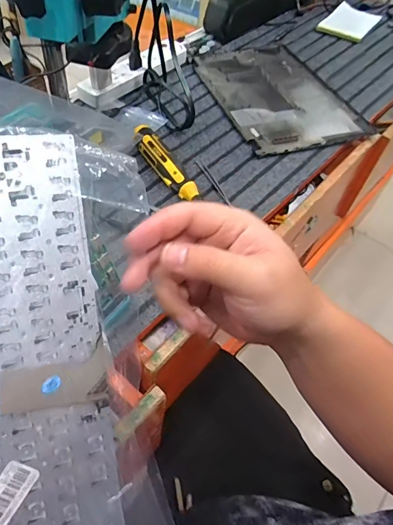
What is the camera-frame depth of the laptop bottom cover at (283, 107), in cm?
75.5
